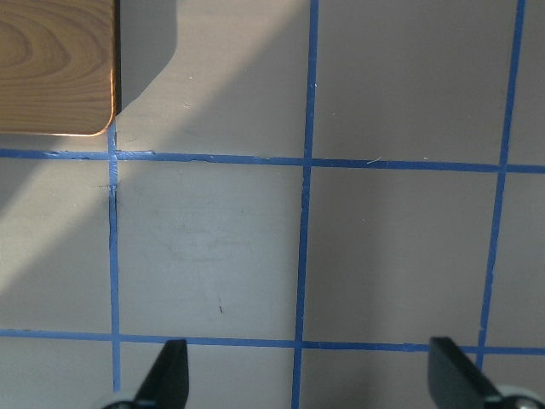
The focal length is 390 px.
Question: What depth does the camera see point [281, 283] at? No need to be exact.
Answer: Somewhere near 51 centimeters.

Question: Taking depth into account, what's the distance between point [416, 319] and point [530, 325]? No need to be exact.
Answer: That's roughly 15 centimeters.

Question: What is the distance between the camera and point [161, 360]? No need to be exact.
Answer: Roughly 13 centimeters.

